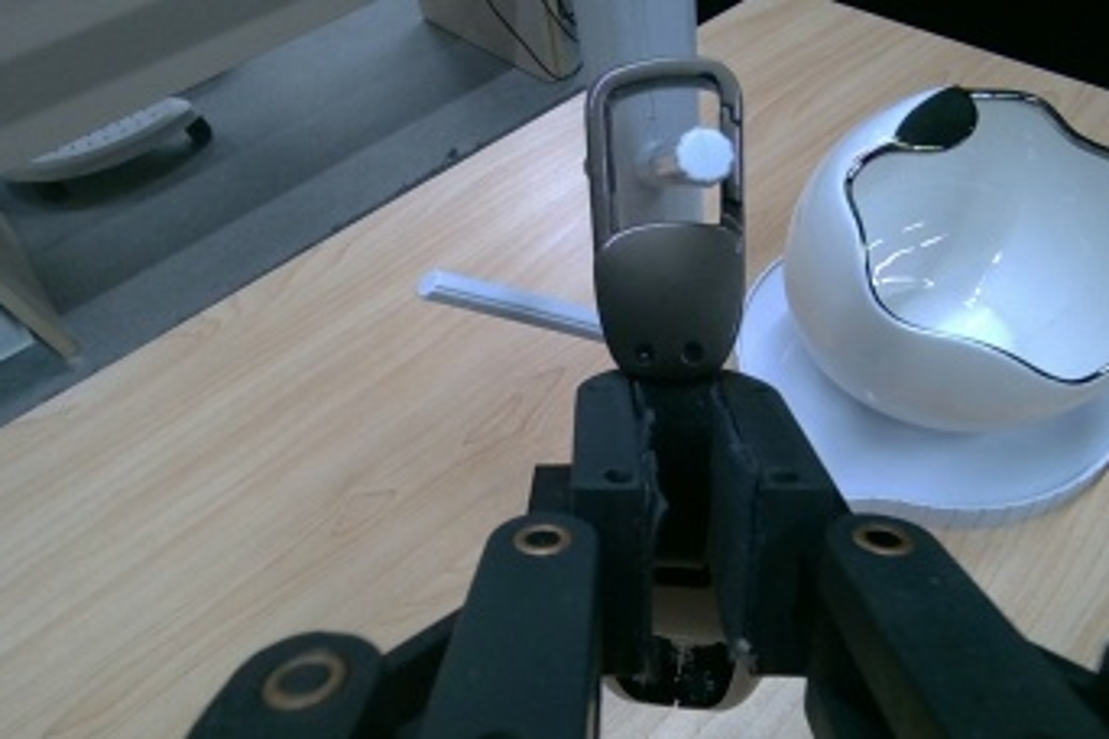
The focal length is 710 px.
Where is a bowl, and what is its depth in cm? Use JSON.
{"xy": [974, 241], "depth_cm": 31.0}
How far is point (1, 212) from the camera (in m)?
1.640
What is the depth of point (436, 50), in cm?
186.7
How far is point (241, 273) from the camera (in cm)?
141.3
